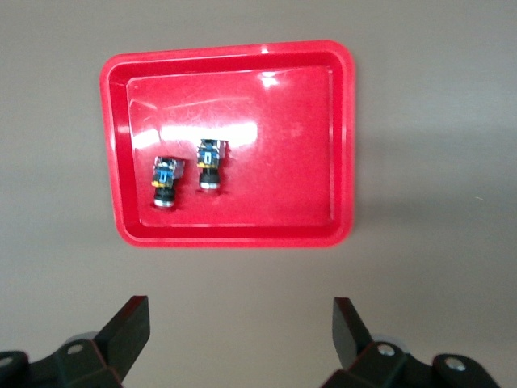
1. What advance is still needed to bring the fingertips level with the red tray at (279, 100)? Tell me briefly.
Roughly 27.6 centimeters ahead of the tips.
2. Is the red tray at (279, 100) sitting left or right of the fingertips? Tell me briefly.
Easy: right.
3. Seen from my wrist camera, is the red tray at (279, 100) above or below my line, and how far? Answer in a sentence.
Go 17.0 centimeters up.
